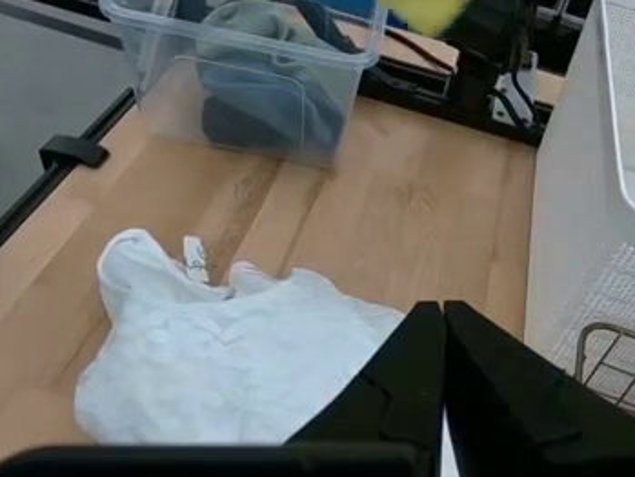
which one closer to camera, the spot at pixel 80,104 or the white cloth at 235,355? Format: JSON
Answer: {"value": "white cloth at 235,355"}
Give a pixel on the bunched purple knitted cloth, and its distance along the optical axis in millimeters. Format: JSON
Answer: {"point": null, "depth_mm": null}
